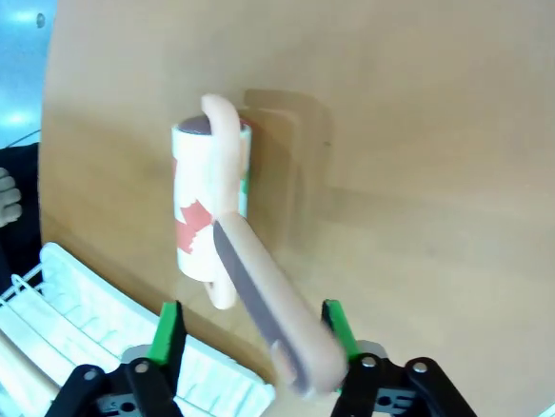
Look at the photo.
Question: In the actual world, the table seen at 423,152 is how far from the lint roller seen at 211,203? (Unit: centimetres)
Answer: 12.4

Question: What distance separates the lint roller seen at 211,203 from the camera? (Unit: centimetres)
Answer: 18.9

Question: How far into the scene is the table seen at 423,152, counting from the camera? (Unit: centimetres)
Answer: 18.7

